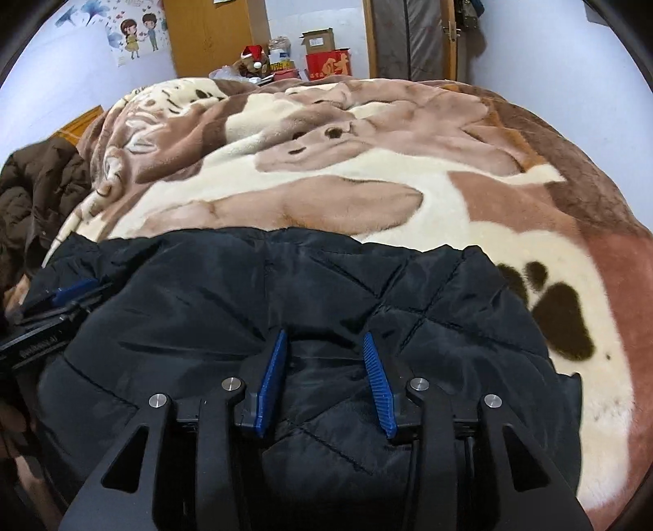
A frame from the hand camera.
estimated depth of point x=260, y=408 - 2.7 in.
Euclidean point x=520, y=401–point x=345, y=344 - 4.0 in.
point x=189, y=189 depth estimate - 14.4 in.
est. distance point x=260, y=408 to point x=189, y=189 - 16.1 in.
depth to point x=520, y=401 - 3.4 in.
distance between point x=318, y=377 and point x=422, y=250 - 5.7 in.
point x=187, y=130 camera depth - 17.7 in.
